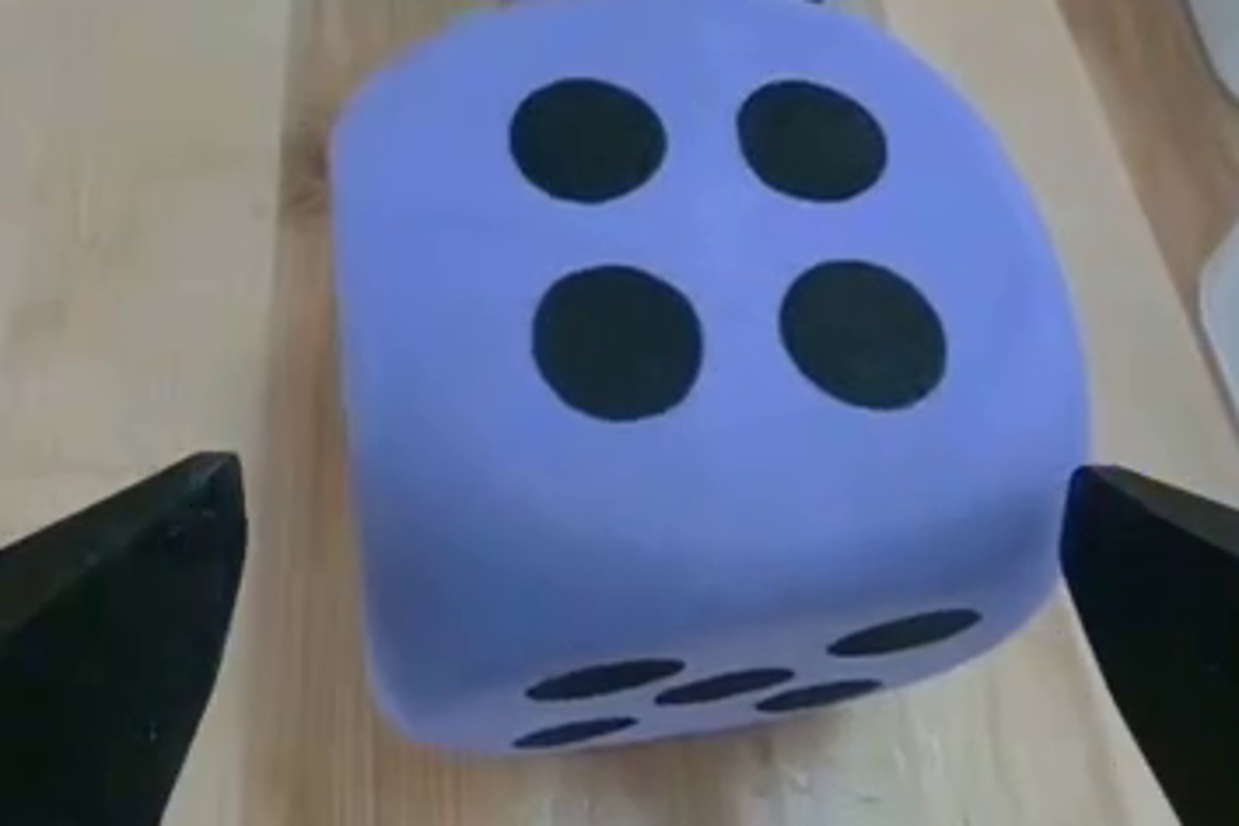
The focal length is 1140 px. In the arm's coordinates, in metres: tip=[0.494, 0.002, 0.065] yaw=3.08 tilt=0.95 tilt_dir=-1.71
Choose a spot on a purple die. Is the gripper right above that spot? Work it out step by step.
Purple die: at (712, 344)
Going straight down, the gripper lands at: (665, 506)
Error right in the image ≈ 0.004 m
Error up in the image ≈ 0.015 m
Image right, in the arm's axes = (cos(yaw), sin(yaw)) = (cos(3.08), sin(3.08)) = (-0.998, 0.062)
Image up, in the arm's axes = (-sin(yaw), cos(yaw)) = (-0.062, -0.998)
Move = error right · image right + error up · image up = 0.004 · (-0.998, 0.062) + 0.015 · (-0.062, -0.998) = (-0.005, -0.015) m
New position = tip + move = (0.494, 0.002) + (-0.005, -0.015) = (0.489, -0.013) m
Distance to move = √((-0.005)² + (-0.015)²) = 0.016 m
Lined up (within 0.02 m)? 0.016 < 0.02, so yes
